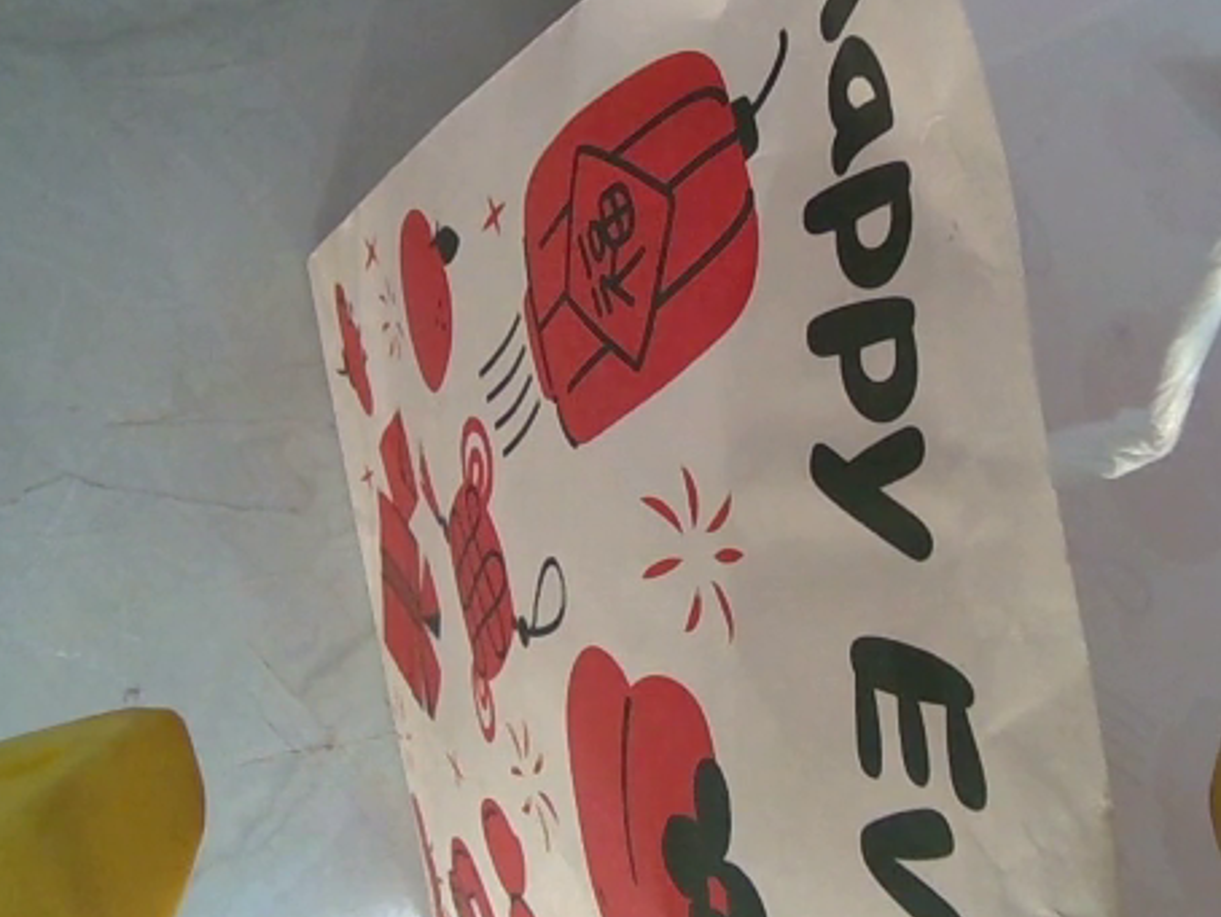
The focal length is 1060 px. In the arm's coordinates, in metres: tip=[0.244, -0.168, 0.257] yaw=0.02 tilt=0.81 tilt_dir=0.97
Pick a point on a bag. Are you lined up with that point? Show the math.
Bag: at (743, 711)
Going straight down, the gripper lands at: (257, 622)
Offset right in the picture ≈ 0.021 m
Offset up in the picture ≈ 0.000 m
Picture right, in the arm's axes = (cos(yaw), sin(yaw)) = (cos(0.02), sin(0.02)) = (1.000, 0.020)
Picture up, in the arm's axes = (-sin(yaw), cos(yaw)) = (-0.020, 1.000)
Move = offset right * picture right + offset up * picture up = 0.021 * (1.000, 0.020) + 0.000 * (-0.020, 1.000) = (0.021, 0.000) m
New position = tip + move = (0.244, -0.168) + (0.021, 0.000) = (0.265, -0.168) m
Distance to move = sqrt(0.021^2 + 0.000^2) = 0.021 m
Lined up (within 0.02 m)? 0.021 >= 0.02, so no
